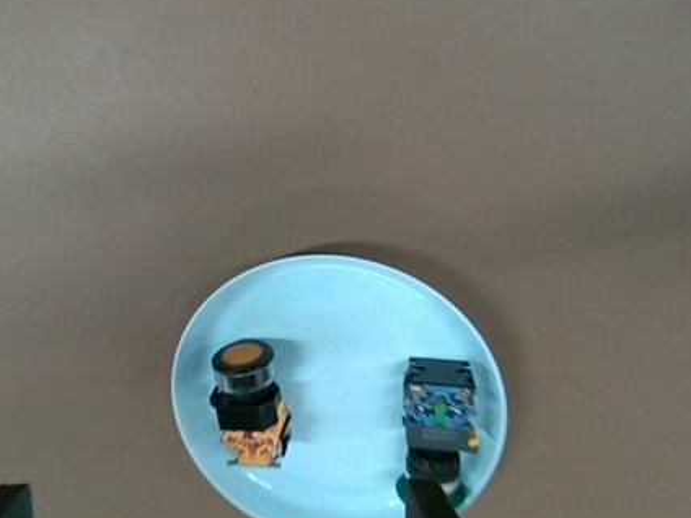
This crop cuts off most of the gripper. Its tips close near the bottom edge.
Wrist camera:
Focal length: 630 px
Prompt: Teleop check: in the wrist view, should I jog up or down to line up with the light blue plate at <344, 321>, and how far?
Response: Up by 1.3 cm.

Prompt: Sideways distance, fingertips to the light blue plate at <344, 321>?
Response: Right by 5.2 cm.

Prompt: How far ahead along the tool axis is the light blue plate at <344, 321> from the TCP?
Response: 17.2 cm.

